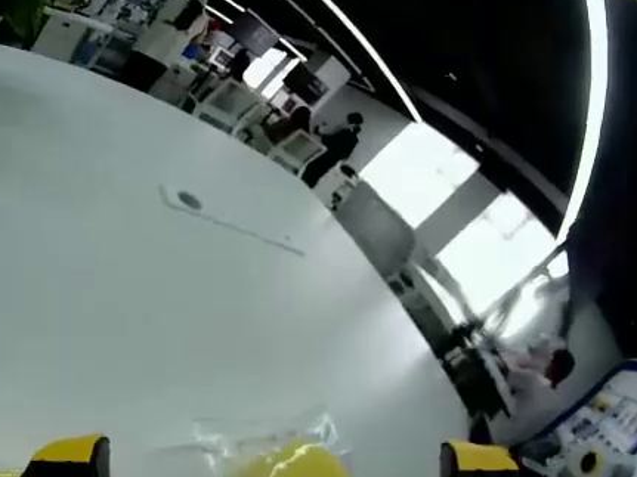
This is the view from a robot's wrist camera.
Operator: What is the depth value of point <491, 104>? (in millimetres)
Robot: 3282 millimetres
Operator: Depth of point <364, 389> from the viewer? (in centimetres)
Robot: 37.7 centimetres
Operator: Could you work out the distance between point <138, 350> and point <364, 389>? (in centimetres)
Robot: 29.8 centimetres
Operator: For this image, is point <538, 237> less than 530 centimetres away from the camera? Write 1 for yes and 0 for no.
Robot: 1
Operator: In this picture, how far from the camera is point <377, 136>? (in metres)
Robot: 5.704 metres
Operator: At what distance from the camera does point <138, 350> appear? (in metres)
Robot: 0.184 metres
